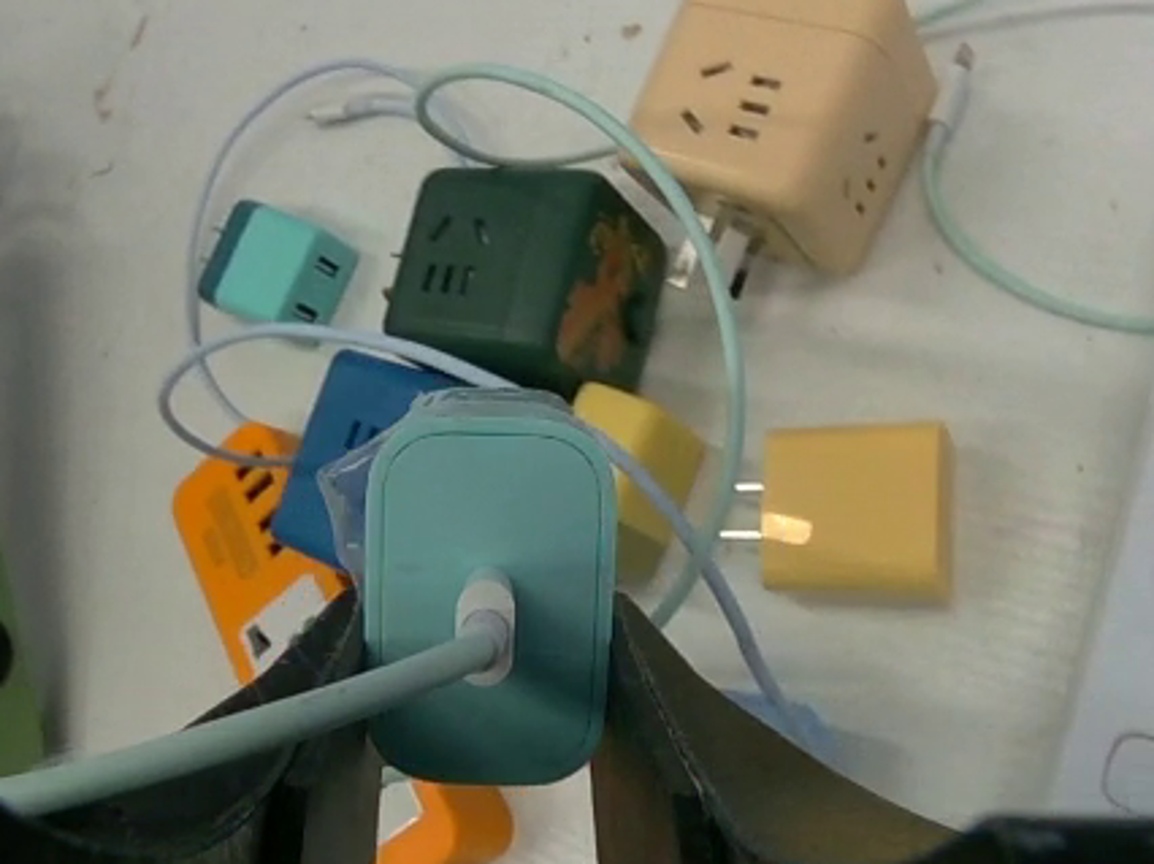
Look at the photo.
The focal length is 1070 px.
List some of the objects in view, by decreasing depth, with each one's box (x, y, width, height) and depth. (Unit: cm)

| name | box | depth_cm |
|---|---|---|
| white cable | [187, 57, 282, 409] | 40.0 |
| orange power strip | [173, 423, 174, 262] | 33.6 |
| blue charger | [271, 349, 187, 220] | 29.4 |
| yellow charger | [574, 382, 133, 203] | 27.7 |
| dark green cube adapter | [385, 168, 281, 233] | 27.4 |
| yellow charger | [723, 423, 231, 178] | 25.4 |

